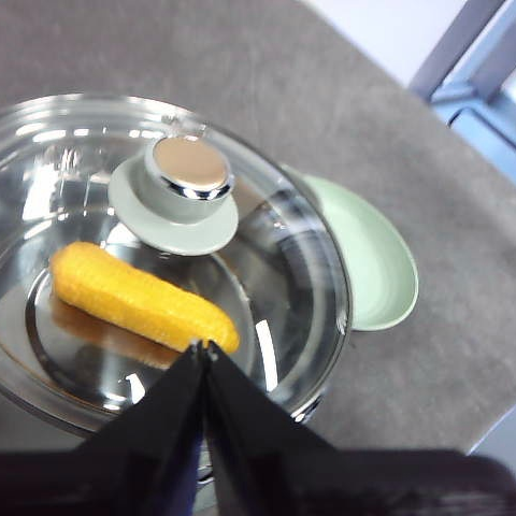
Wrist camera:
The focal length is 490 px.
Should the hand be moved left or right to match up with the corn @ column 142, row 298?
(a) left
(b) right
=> a
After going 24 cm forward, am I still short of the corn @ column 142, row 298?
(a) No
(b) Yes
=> a
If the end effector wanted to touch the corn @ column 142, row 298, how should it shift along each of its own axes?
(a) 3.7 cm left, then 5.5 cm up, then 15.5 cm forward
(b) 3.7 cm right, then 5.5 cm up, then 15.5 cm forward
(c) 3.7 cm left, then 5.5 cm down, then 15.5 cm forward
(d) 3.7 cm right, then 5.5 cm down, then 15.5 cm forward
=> c
